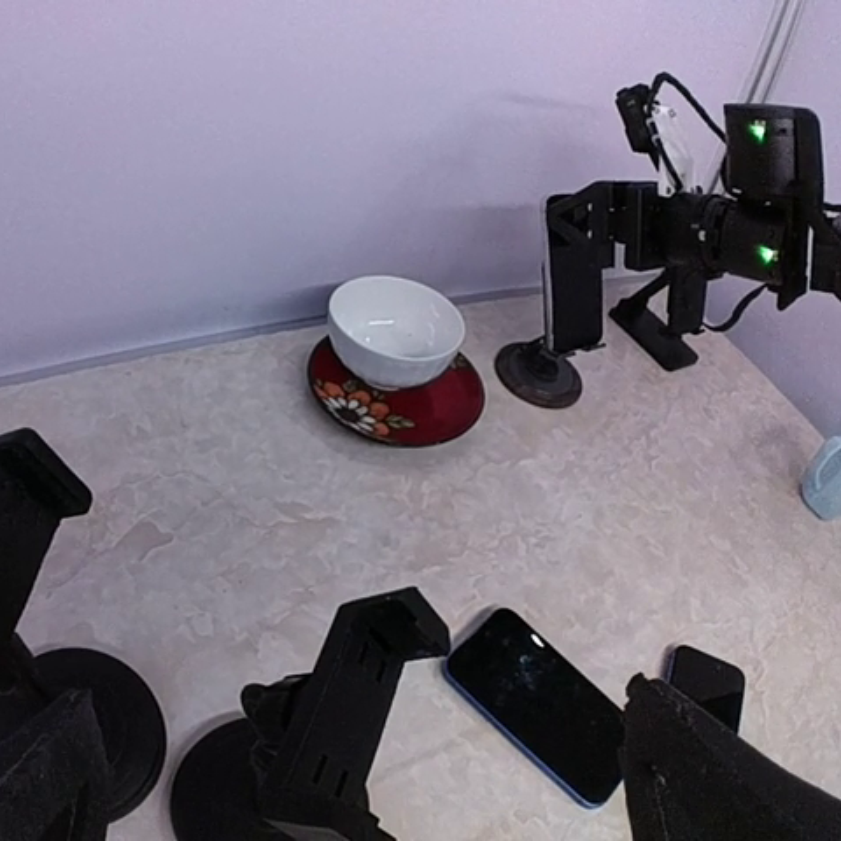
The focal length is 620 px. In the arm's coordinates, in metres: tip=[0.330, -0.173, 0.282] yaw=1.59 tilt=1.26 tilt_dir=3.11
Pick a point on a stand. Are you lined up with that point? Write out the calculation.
Stand: pixel (281, 771)
Spot straight below the gripper: (326, 787)
Gap right in the image ≈ -0.011 m
Gap up in the image ≈ 0.003 m
Image right, in the arm's axes = (cos(yaw), sin(yaw)) = (cos(1.59), sin(1.59)) = (-0.019, 1.000)
Image up, in the arm's axes = (-sin(yaw), cos(yaw)) = (-1.000, -0.019)
Move = gap right × image right + gap up × image up = -0.011 × (-0.019, 1.000) + 0.003 × (-1.000, -0.019) = (-0.003, -0.011) m
Target = tip + move = (0.330, -0.173) + (-0.003, -0.011) = (0.327, -0.184) m
Distance to move = √((-0.003)² + (-0.011)²) = 0.011 m
Lined up (within 0.02 m)? 0.011 < 0.02, so yes
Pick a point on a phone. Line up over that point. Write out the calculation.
Phone: pixel (507, 670)
Spot straight below the gripper: (326, 787)
Gap right in the image ≈ 0.143 m
Gap up in the image ≈ 0.123 m
Image right, in the arm's axes = (cos(yaw), sin(yaw)) = (cos(1.59), sin(1.59)) = (-0.019, 1.000)
Image up, in the arm's axes = (-sin(yaw), cos(yaw)) = (-1.000, -0.019)
Move = gap right × image right + gap up × image up = 0.143 × (-0.019, 1.000) + 0.123 × (-1.000, -0.019) = (-0.126, 0.141) m
Target = tip + move = (0.330, -0.173) + (-0.126, 0.141) = (0.204, -0.032) m
Distance to move = √((-0.126)² + 0.141²) = 0.189 m
Lined up already (within 0.02 m)? 0.189 ≥ 0.02, so no
